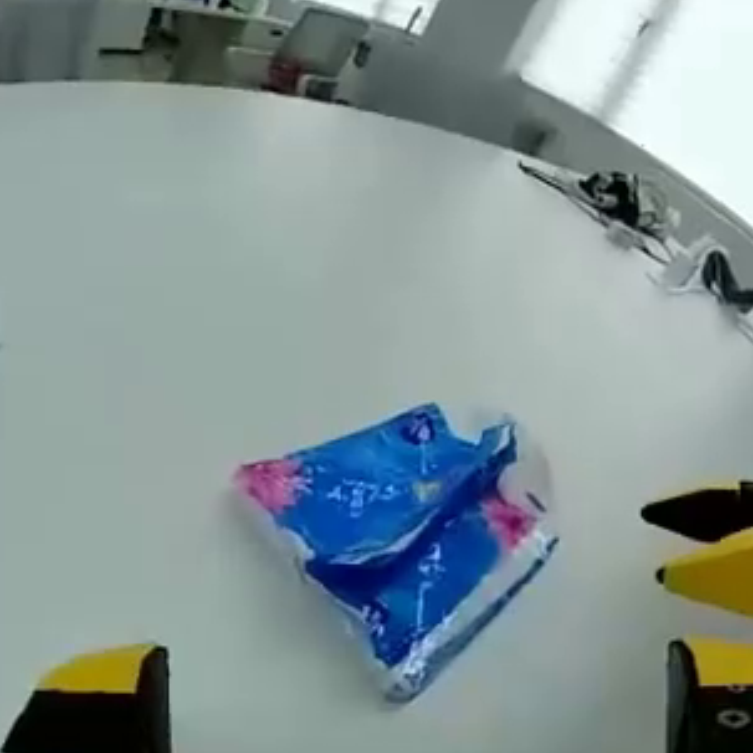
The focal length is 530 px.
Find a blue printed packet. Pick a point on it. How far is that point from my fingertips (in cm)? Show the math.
Where the fingertips would meet: pixel (409, 622), depth ≈ 12.4 cm
Blue printed packet: pixel (416, 523), depth ≈ 20.2 cm
Forward = object depth − fingertip depth = 20.2 − 12.4 = 7.8 cm
Right of the fingertips ≈ 0.1 cm
Down from the fingertips ≈ -1.0 cm
Total distance = √(forward² + right² + down²) = √(7.8² + 0.1² + (-1.0)²) = 7.9 cm
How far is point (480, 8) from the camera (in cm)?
204.6
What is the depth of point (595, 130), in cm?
189.5
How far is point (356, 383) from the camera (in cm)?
29.1
